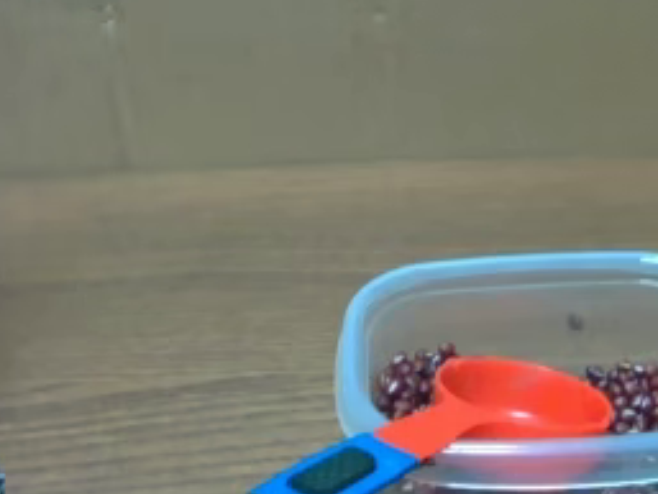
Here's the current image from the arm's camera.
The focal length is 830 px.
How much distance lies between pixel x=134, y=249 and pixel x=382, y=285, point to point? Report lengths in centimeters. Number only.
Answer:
24.4
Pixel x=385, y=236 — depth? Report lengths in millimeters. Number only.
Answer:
525
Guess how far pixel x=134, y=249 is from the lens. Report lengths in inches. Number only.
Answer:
21.1
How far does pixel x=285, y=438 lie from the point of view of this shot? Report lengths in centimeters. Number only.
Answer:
37.3
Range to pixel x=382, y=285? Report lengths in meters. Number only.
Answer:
0.338
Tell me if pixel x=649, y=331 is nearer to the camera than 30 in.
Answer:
yes
